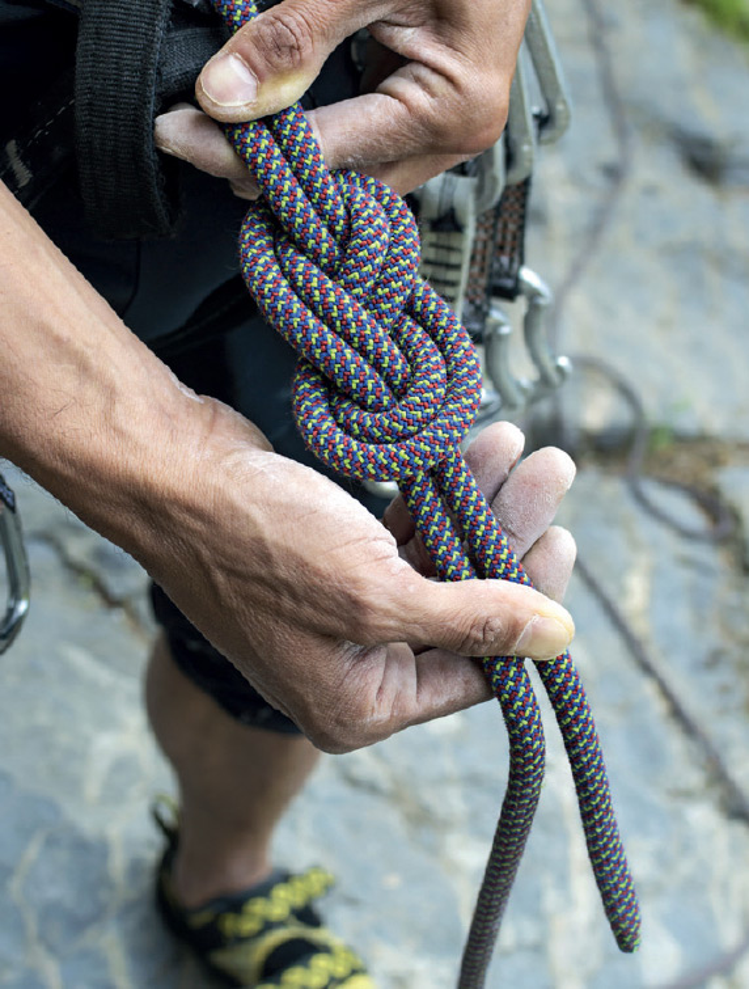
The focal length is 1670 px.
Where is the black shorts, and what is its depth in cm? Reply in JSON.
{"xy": [206, 359], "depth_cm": 105.4}
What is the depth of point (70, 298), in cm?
85.2
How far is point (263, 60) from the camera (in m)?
0.864
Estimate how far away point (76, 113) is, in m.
0.892
